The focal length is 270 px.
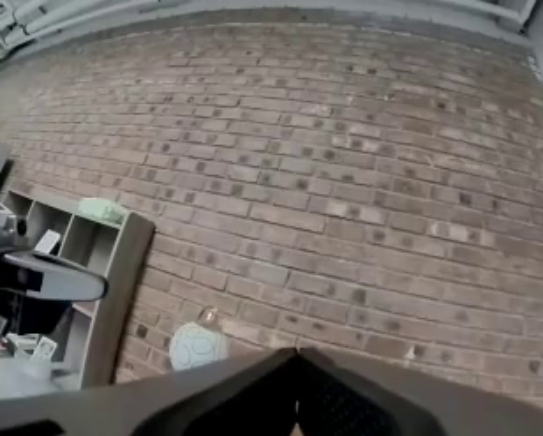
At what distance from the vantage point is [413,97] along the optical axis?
860mm

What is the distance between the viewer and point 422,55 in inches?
36.26

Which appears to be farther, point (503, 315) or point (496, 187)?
point (496, 187)

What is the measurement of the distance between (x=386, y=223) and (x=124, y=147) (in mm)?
1096

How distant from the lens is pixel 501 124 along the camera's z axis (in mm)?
753

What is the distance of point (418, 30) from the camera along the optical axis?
3.201 ft

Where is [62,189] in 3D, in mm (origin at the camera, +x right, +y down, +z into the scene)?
(-998, -136, 1101)

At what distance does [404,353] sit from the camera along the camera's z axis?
618 millimetres

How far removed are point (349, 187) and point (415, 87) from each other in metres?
0.514

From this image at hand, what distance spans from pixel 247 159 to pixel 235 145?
3.29 inches

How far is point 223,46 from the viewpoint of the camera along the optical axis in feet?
3.834

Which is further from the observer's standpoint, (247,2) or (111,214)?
(247,2)

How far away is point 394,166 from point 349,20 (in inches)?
33.06

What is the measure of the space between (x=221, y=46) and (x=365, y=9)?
748 mm

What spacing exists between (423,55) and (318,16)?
55.5 centimetres

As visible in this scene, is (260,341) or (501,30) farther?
(501,30)

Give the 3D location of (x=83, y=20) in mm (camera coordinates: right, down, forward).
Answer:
(-1367, -1402, 1444)

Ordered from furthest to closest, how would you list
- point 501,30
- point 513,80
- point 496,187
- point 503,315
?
point 501,30
point 513,80
point 496,187
point 503,315

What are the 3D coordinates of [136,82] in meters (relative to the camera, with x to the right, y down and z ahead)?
(-0.706, -0.700, 1.227)

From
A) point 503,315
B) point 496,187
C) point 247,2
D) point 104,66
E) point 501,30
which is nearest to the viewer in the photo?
point 503,315

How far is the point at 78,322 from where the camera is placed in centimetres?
85.4

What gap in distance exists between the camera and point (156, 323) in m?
0.798

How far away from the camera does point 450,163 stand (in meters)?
0.753
